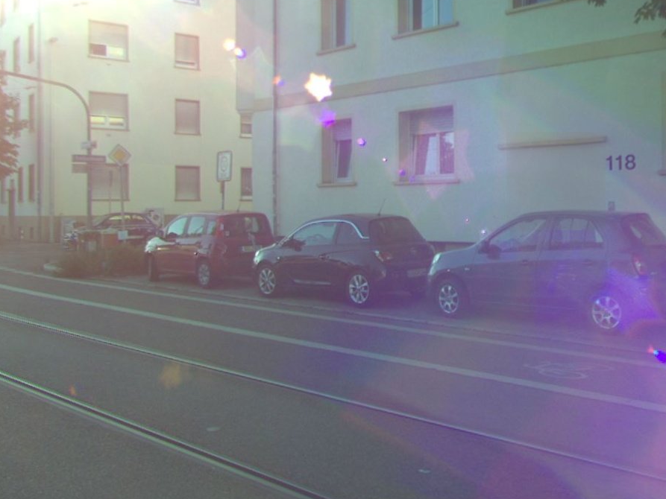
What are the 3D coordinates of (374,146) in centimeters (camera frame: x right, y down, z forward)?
(95, -225, 1663)

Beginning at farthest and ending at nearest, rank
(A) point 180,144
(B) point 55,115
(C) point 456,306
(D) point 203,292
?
(A) point 180,144 → (B) point 55,115 → (D) point 203,292 → (C) point 456,306

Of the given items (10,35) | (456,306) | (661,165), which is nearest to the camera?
(456,306)

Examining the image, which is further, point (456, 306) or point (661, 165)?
point (661, 165)

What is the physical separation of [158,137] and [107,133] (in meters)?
2.31

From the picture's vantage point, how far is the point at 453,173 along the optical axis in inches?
606

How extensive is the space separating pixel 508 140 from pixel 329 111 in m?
5.33

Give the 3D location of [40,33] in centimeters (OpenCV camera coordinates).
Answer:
(-1267, -930, 3423)

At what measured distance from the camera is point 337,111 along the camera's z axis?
17.5 meters

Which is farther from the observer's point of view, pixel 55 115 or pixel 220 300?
pixel 55 115

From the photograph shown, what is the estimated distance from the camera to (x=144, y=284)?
17.1 metres

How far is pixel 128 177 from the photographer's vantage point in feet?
119

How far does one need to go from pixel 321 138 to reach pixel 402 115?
2.65 m

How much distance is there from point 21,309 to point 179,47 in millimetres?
27273

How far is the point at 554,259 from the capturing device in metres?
9.38

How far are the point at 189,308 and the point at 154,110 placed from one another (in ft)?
86.1

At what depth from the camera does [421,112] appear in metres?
16.0

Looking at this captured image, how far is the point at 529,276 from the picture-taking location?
31.6 feet

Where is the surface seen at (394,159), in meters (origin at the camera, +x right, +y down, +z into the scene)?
(1.35, -1.92, 16.15)

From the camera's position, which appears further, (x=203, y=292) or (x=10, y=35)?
(x=10, y=35)

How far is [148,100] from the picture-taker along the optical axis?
36493 mm

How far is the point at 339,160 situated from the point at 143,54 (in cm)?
2120

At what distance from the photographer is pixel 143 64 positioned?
36.3 m
